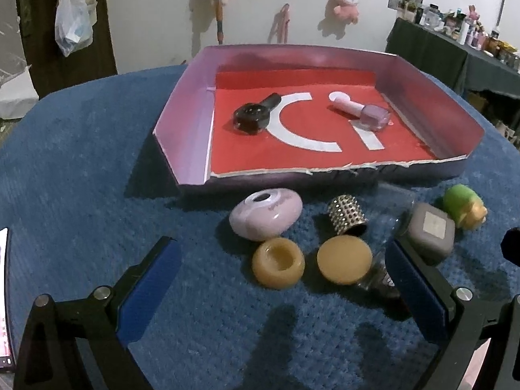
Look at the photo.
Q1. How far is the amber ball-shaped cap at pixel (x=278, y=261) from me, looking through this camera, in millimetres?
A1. about 155 millimetres

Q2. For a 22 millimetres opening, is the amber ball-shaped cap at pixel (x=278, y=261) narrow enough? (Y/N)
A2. N

